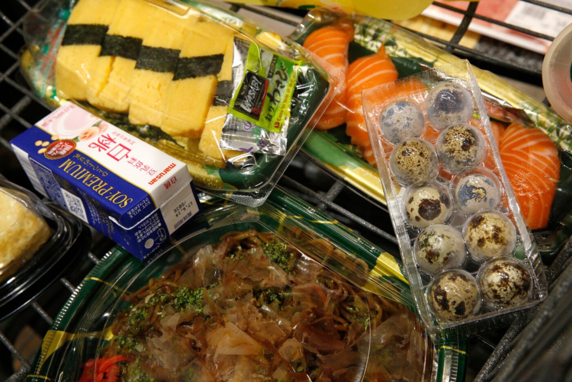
- Would you mind estimating how wide the speckled egg near column 489, row 235 is, in cm? Number only.
= 2.7
- Which lies at a shorter distance from the camera: the salmon nigiri sushi near column 338, row 61 or the speckled egg near column 489, row 235?
= speckled egg
- how wide would u say the plastic food container near column 452, row 200 is
I need it in cm. Number only.
= 6.5
- Find the true width of the salmon nigiri sushi near column 338, row 61. I need it in cm. Number only.
= 3.1
- Longest visible extent of the plastic food container near column 452, row 200, in cm? Number only.
= 13.9
- teleop here, will the salmon slice near column 530, row 171 fit between the pads at 6 cm open?
= Yep
- The rolled omelet slice near column 219, row 113 — how long is it, in cm? Number only.
= 7.5
